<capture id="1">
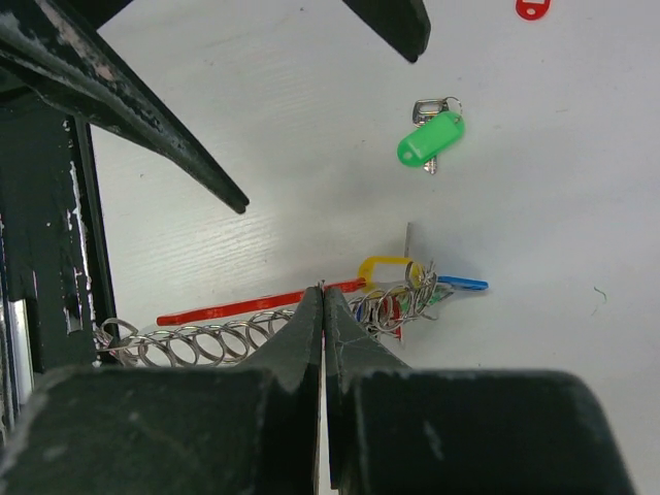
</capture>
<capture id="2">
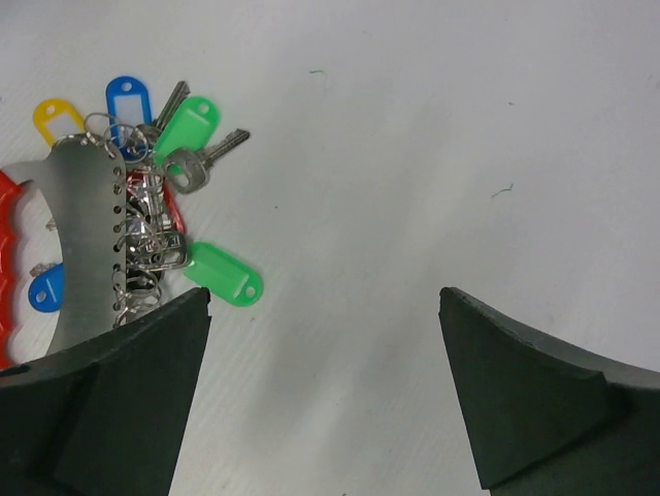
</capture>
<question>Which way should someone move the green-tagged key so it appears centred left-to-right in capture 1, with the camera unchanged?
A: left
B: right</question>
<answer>A</answer>
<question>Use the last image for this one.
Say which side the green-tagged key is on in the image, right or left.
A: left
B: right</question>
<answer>A</answer>
